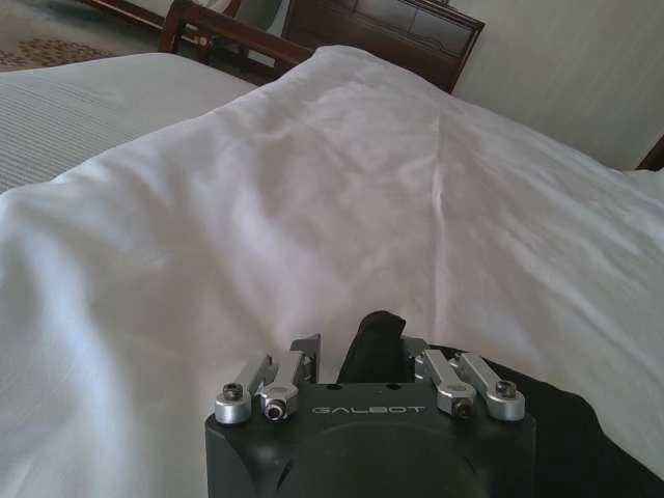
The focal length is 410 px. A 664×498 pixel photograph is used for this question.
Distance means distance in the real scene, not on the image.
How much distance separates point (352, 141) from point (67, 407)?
463mm

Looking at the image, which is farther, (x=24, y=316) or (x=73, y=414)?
(x=24, y=316)

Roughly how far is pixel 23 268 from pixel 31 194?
0.081 metres

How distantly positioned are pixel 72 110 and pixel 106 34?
2.452 m

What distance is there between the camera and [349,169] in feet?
1.502

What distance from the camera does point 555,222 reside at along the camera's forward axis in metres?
0.550

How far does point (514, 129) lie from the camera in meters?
1.054

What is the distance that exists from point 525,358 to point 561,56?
10.636 ft

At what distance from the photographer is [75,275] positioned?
0.660 ft

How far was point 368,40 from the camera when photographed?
2.556 m

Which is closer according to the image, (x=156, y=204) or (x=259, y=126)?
(x=156, y=204)

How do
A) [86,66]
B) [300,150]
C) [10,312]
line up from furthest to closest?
[86,66] > [300,150] > [10,312]

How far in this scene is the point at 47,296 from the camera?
0.617 ft

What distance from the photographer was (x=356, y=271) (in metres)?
0.284

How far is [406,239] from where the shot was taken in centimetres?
33.6

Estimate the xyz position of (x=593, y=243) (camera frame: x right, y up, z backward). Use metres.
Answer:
(0.334, 0.015, -0.523)

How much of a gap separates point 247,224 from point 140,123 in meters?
0.596

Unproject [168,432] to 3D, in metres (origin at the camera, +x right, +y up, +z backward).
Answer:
(-0.064, -0.069, -0.158)

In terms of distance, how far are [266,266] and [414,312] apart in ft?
0.334

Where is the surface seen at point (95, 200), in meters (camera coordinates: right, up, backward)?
(-0.152, 0.034, -0.259)

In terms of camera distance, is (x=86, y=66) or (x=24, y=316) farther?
(x=86, y=66)

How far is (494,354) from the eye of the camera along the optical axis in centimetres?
26.5

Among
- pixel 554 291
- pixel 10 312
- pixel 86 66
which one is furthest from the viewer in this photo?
pixel 86 66
